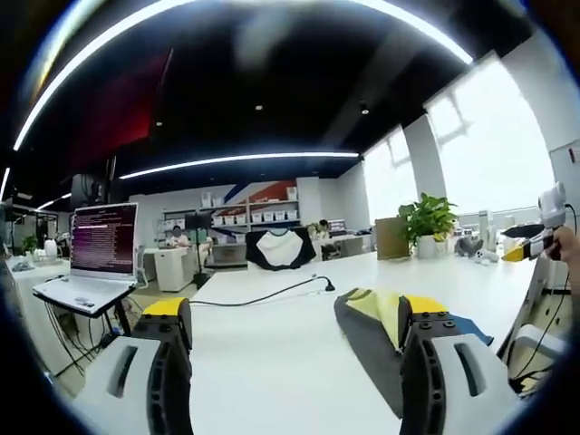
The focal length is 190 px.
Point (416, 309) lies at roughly 8.0 cm from the camera.
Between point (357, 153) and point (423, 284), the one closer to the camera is point (423, 284).
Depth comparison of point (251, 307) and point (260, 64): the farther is point (260, 64).
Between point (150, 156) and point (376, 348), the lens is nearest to point (376, 348).
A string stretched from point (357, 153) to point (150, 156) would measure 458.0 cm.
